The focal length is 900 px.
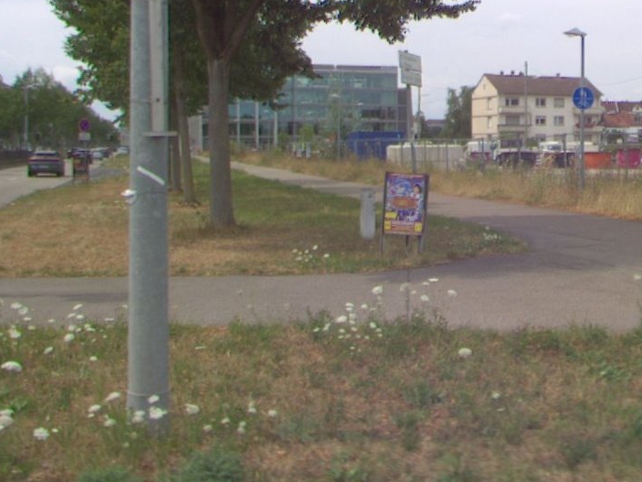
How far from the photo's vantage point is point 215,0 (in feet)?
55.5

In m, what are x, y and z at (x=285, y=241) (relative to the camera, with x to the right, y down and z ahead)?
(-0.55, 0.00, 15.85)

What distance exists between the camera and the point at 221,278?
39.1ft

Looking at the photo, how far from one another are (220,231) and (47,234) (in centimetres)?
316

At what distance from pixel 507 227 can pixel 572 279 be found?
736 centimetres

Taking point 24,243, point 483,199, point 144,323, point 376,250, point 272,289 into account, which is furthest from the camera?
point 483,199

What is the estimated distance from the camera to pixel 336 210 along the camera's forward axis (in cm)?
2371

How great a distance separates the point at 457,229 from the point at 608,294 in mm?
7679

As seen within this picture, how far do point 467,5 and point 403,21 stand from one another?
10.2 feet

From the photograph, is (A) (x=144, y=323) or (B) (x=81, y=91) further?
(B) (x=81, y=91)

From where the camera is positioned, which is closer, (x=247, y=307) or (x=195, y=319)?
(x=195, y=319)

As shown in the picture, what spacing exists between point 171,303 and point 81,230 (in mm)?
14038

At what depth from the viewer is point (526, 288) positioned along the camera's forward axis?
10.3 meters

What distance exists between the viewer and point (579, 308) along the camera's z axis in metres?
8.92

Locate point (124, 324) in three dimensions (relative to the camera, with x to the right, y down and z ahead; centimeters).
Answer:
(-158, 65, 812)

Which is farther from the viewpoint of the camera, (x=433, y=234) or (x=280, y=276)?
(x=433, y=234)

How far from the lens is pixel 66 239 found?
16815mm

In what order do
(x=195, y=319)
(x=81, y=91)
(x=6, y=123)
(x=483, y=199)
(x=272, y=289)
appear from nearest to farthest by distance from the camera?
(x=195, y=319) → (x=272, y=289) → (x=81, y=91) → (x=483, y=199) → (x=6, y=123)

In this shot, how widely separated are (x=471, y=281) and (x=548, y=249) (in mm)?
3444

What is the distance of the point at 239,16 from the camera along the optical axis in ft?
55.8

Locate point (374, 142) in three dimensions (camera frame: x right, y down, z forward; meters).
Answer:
(3.48, -6.01, 57.43)

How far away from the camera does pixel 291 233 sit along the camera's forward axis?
17.0m

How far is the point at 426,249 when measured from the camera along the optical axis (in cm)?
1403
